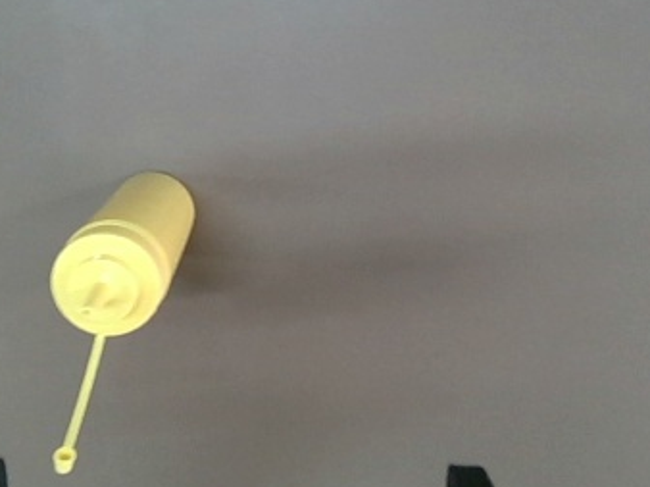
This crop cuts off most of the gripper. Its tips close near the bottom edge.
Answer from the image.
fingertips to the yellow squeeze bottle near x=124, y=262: 0.259m
